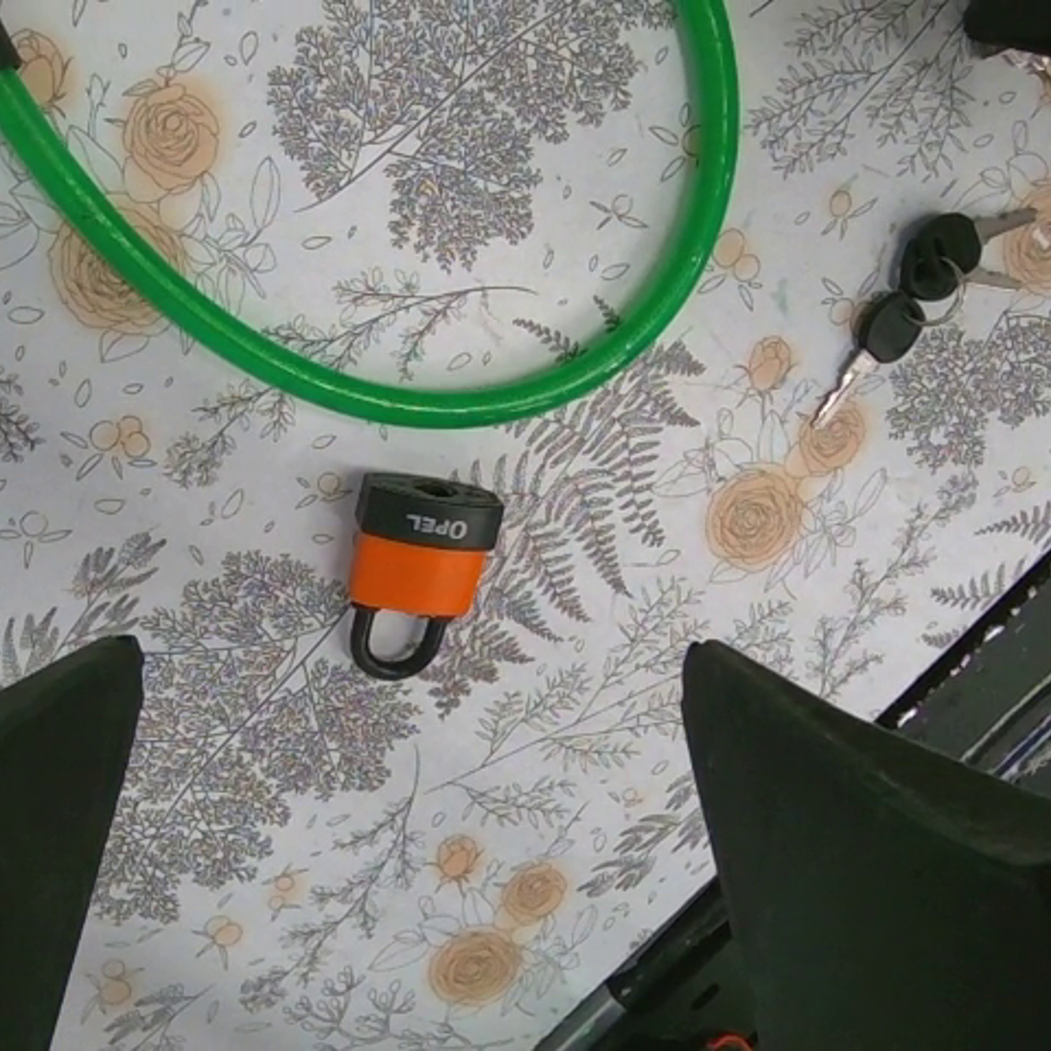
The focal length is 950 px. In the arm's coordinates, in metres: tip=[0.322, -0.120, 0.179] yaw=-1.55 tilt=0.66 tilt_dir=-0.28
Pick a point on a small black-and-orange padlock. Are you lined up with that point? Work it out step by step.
Small black-and-orange padlock: pixel (430, 520)
Spot straight below the gripper: (304, 467)
Error right in the image ≈ 0.037 m
Error up in the image ≈ -0.015 m
Image right, in the arm's axes = (cos(yaw), sin(yaw)) = (cos(-1.55), sin(-1.55)) = (0.021, -1.000)
Image up, in the arm's axes = (-sin(yaw), cos(yaw)) = (1.000, 0.021)
Move = error right × image right + error up × image up = 0.037 × (0.021, -1.000) + (-0.015) × (1.000, 0.021) = (-0.014, -0.037) m
Goal = tip + move = (0.322, -0.120) + (-0.014, -0.037) = (0.308, -0.157) m
Length of the move = √((-0.014)² + (-0.037)²) = 0.040 m
Lined up (within 0.02 m)? 0.040 ≥ 0.02, so no
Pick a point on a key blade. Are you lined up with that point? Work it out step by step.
Key blade: pixel (1023, 217)
Spot straight below the gripper: (304, 467)
Error right in the image ≈ 0.255 m
Error up in the image ≈ 0.083 m
Image right, in the arm's axes = (cos(yaw), sin(yaw)) = (cos(-1.55), sin(-1.55)) = (0.021, -1.000)
Image up, in the arm's axes = (-sin(yaw), cos(yaw)) = (1.000, 0.021)
Move = error right × image right + error up × image up = 0.255 × (0.021, -1.000) + 0.083 × (1.000, 0.021) = (0.088, -0.253) m
Goal = tip + move = (0.322, -0.120) + (0.088, -0.253) = (0.410, -0.373) m
Length of the move = √(0.088² + (-0.253)²) = 0.268 m
Lined up (within 0.02 m)? 0.268 ≥ 0.02, so no
